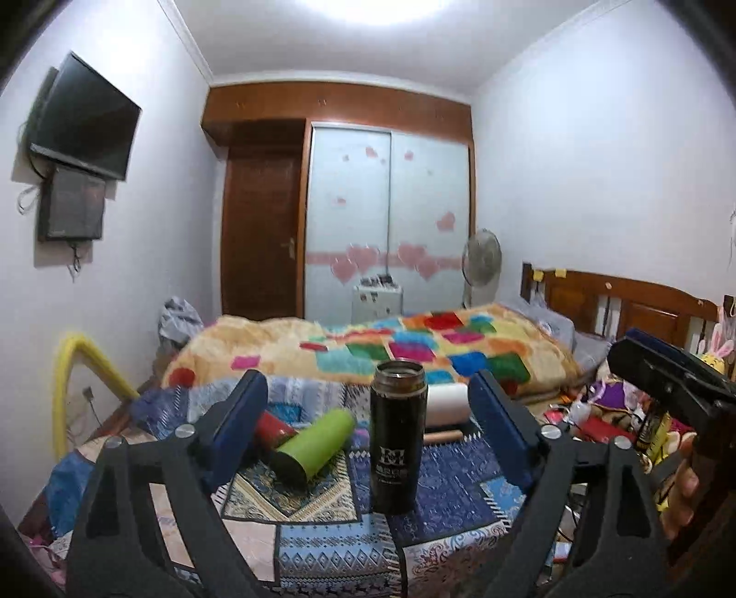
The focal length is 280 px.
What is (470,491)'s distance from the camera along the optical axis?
1.044 ft

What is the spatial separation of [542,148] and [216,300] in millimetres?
3234

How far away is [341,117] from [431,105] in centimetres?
87.6

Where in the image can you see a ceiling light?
(372, 9)

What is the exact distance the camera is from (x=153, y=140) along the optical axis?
4.003ft

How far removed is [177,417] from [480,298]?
2.37 metres

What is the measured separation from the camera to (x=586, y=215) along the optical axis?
3.807ft

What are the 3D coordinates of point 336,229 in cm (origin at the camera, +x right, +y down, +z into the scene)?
(-27.0, -55.5, 228.7)

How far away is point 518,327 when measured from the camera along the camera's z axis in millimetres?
1189

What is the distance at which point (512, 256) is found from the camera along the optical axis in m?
1.91

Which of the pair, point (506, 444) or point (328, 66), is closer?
point (506, 444)

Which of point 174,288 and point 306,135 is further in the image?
point 306,135

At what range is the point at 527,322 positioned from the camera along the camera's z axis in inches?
48.64

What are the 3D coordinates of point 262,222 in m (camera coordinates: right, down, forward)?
(-1.090, -0.758, 2.710)

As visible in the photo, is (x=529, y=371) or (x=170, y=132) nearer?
(x=529, y=371)

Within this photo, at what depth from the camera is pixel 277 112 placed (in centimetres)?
197.7

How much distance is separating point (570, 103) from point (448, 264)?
172.5 cm

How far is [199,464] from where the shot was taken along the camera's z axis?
0.07 metres
